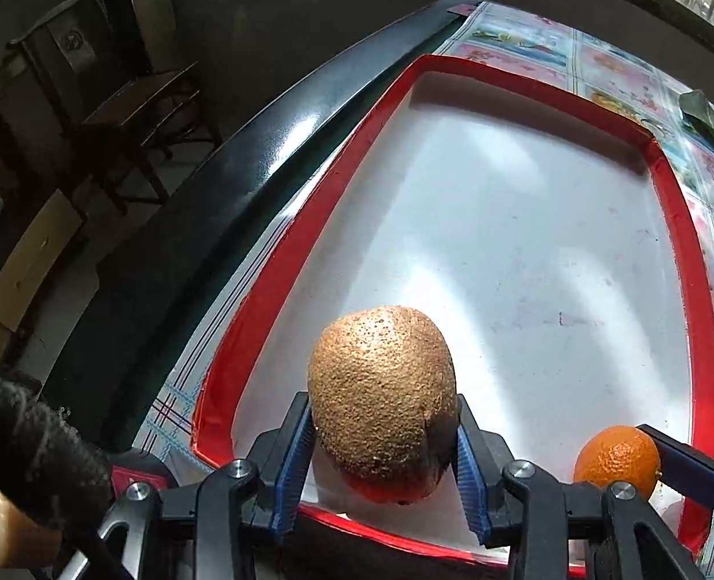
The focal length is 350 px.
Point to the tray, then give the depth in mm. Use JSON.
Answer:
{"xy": [676, 244], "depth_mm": 151}

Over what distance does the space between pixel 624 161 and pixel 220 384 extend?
0.306 m

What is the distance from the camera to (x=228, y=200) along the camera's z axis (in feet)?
0.626

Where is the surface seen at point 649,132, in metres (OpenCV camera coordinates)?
(0.226, -0.130, 0.186)

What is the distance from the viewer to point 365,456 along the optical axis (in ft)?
0.286

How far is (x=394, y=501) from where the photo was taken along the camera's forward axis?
9.3 cm

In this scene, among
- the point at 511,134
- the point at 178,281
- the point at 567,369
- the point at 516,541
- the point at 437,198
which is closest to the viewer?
the point at 516,541

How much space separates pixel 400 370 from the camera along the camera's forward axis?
0.093m

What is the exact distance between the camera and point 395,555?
0.101 meters

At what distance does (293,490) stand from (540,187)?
0.205 metres

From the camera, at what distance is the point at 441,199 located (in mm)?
185

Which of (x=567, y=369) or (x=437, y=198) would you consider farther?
(x=437, y=198)

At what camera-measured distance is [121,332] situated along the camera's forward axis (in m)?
0.153

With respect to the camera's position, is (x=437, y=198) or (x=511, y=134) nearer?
(x=437, y=198)

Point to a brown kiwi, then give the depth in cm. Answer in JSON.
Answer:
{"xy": [380, 386], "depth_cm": 9.2}

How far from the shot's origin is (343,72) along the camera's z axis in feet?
0.883

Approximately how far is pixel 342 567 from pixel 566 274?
167 mm

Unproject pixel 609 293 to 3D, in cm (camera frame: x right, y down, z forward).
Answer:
(13.1, 0.0, 15.0)

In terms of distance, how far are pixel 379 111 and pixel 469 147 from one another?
0.207 ft
